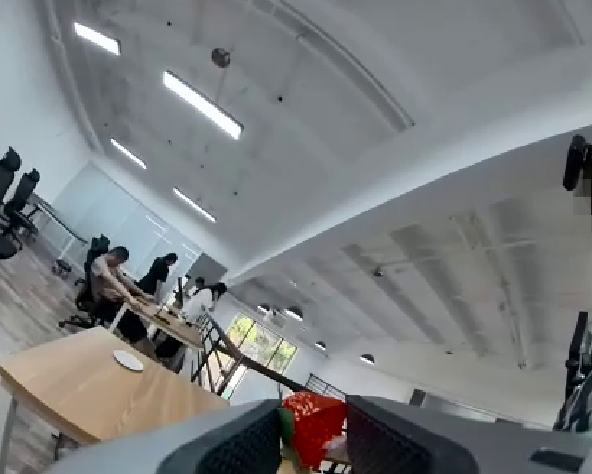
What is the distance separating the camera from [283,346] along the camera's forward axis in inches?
280.02

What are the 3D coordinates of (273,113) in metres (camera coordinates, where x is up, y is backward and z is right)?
(1.735, -2.988, -0.318)

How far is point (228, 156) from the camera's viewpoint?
14.187 ft

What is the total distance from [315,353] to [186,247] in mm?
5975

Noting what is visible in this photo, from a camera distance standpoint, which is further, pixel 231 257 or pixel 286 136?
pixel 231 257

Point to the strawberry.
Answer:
[312, 425]

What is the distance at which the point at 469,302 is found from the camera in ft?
10.77

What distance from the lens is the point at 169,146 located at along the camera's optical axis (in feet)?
16.61

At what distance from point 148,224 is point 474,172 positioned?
6435 millimetres

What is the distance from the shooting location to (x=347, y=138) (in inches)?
105.22

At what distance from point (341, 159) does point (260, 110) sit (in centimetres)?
135.0

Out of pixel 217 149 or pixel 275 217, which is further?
pixel 275 217

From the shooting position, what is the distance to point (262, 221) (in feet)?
18.66

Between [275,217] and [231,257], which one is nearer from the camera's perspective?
[275,217]

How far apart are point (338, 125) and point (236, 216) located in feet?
14.00

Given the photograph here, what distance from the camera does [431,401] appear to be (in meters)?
4.75

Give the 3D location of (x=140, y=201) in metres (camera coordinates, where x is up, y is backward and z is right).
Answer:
(1.097, -5.302, -4.093)

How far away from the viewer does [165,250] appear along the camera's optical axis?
5.32 m
